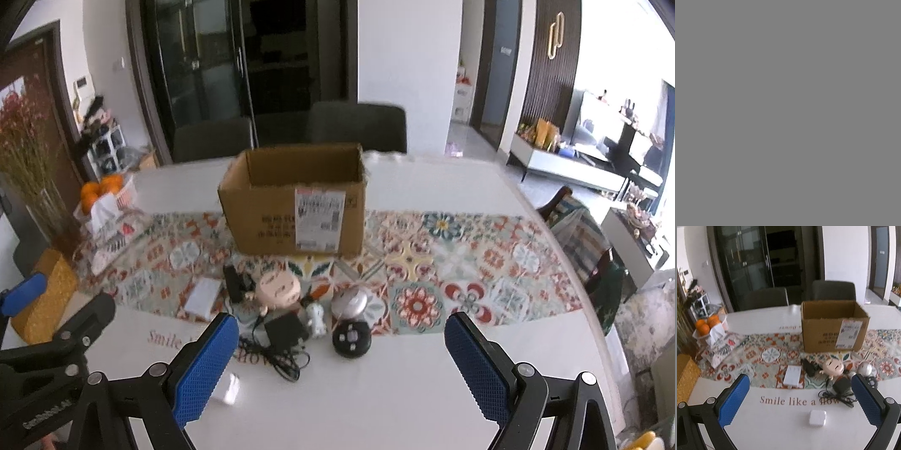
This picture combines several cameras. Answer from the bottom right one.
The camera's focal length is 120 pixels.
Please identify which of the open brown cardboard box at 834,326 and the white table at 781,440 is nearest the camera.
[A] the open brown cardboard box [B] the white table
B
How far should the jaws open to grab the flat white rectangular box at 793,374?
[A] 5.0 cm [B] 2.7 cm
A
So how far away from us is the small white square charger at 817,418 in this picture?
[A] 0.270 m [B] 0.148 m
A
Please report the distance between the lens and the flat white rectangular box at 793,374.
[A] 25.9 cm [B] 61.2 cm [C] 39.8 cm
C
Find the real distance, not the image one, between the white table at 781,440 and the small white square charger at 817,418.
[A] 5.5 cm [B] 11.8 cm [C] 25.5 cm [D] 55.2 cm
B
